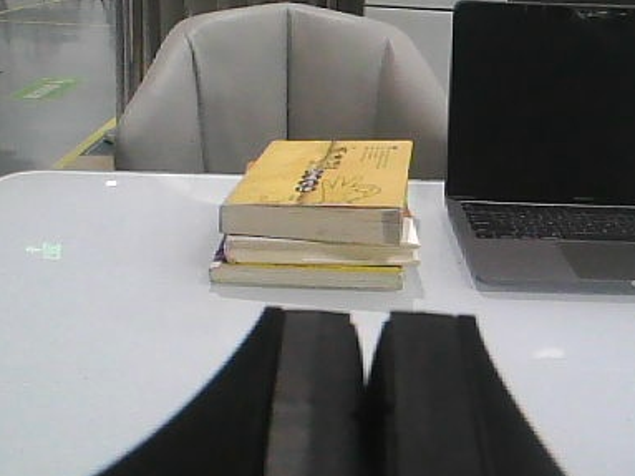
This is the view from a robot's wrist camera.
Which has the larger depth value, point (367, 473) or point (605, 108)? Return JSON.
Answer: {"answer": "point (605, 108)"}
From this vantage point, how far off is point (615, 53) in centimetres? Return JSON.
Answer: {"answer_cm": 80.8}
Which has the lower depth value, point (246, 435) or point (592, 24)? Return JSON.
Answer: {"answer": "point (246, 435)"}
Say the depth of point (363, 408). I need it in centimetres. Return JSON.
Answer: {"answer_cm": 9.7}
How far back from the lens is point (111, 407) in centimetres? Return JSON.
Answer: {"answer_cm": 49.6}
